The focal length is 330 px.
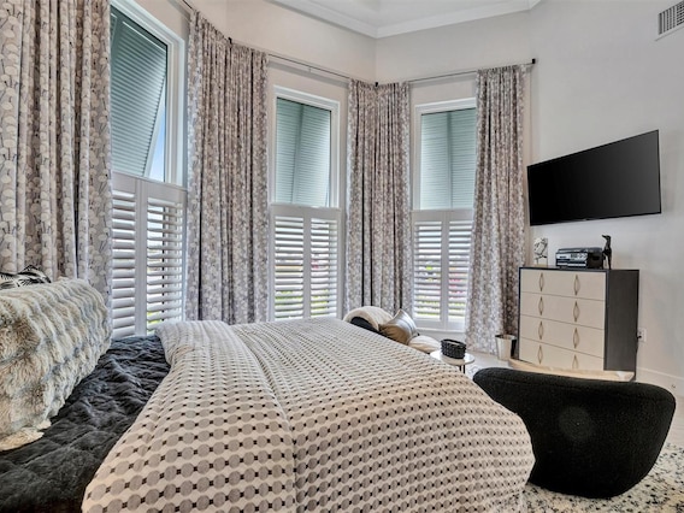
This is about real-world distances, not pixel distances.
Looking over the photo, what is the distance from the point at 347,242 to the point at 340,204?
0.50 m

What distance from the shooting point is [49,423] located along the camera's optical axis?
91cm

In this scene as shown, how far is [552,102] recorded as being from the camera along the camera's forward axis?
3.51m

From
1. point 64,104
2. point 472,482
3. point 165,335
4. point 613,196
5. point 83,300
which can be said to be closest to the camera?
point 472,482

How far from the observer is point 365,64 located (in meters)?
4.20

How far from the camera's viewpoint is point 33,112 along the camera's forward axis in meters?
1.85

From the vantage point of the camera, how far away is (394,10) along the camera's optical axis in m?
3.90

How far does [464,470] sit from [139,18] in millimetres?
3566

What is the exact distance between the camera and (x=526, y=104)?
370 centimetres

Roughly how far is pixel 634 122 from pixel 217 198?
3786 mm

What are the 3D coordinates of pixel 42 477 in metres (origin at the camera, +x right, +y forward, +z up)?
(-0.60, 0.70, -0.45)

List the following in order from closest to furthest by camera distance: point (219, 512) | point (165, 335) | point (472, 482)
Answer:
point (219, 512) < point (472, 482) < point (165, 335)

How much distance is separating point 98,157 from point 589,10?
4444mm

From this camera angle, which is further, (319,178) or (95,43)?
(319,178)

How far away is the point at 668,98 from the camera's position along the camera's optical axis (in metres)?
2.58

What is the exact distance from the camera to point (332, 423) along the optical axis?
87 cm

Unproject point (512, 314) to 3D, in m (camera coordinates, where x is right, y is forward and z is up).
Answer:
(1.94, 3.68, -0.66)

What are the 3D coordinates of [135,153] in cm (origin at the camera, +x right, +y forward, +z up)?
(-159, 268, 80)

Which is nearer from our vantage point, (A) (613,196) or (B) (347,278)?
(A) (613,196)

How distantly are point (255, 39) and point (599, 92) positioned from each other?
3.46m

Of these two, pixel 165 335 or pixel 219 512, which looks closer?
pixel 219 512

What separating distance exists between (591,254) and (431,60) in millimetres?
2902

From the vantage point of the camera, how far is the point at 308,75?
390cm
